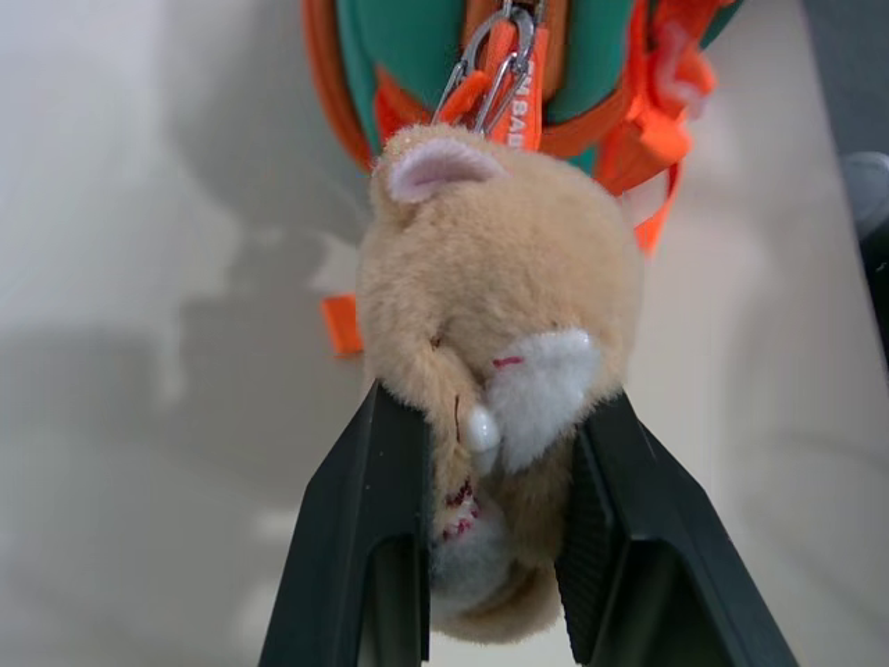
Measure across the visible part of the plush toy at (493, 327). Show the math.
Real span ≈ 7.4 cm
Edge pixels: (452, 634), (518, 149)
Span in pixels = √((518 − 452)² + (634 − 149)²) = 489 px
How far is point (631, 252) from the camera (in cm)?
8.0
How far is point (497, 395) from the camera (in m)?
0.071
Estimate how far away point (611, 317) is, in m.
0.073
